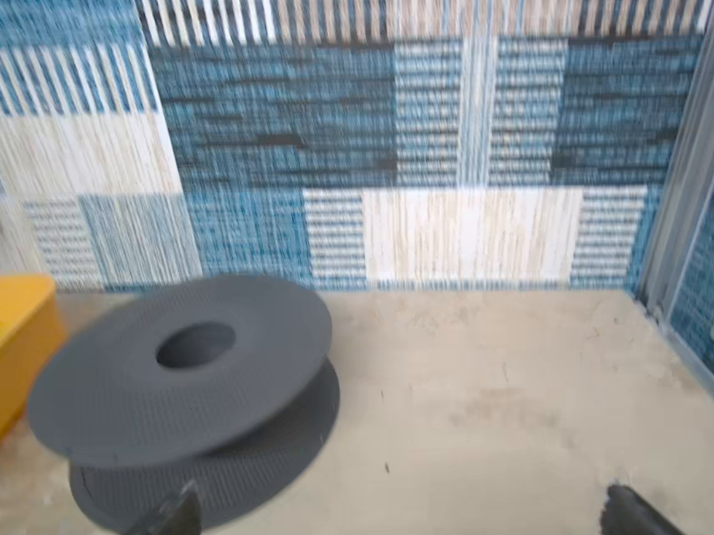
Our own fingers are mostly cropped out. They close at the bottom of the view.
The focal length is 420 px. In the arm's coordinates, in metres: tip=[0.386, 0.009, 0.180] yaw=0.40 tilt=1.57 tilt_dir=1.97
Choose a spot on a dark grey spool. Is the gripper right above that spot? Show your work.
Dark grey spool: pixel (201, 402)
Going straight down, the gripper lands: below the image
Error right in the image ≈ -0.125 m
Error up in the image ≈ 0.140 m
Image right, in the arm's axes = (cos(yaw), sin(yaw)) = (cos(0.40), sin(0.40)) = (0.921, 0.389)
Image up, in the arm's axes = (-sin(yaw), cos(yaw)) = (-0.389, 0.921)
Move = error right * image right + error up * image up = -0.125 * (0.921, 0.389) + 0.140 * (-0.389, 0.921) = (-0.170, 0.080) m
Target = tip + move = (0.386, 0.009) + (-0.170, 0.080) = (0.216, 0.089) m
Length of the move = sqrt((-0.170)^2 + 0.080^2) = 0.188 m
Lined up (within 0.02 m)? 0.188 >= 0.02, so no
